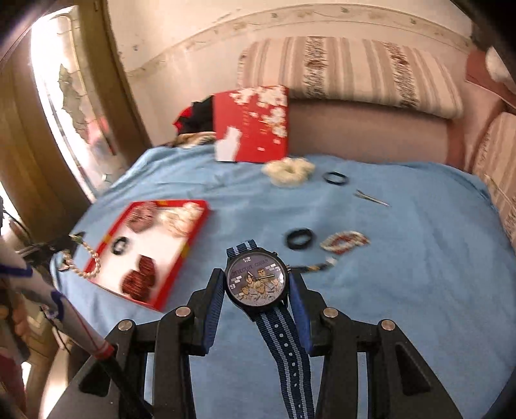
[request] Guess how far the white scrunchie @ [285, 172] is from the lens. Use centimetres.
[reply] 46.1
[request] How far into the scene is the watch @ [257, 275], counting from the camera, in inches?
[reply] 4.4
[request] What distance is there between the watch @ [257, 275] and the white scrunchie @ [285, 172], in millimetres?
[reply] 388
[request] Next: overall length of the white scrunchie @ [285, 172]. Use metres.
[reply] 0.124
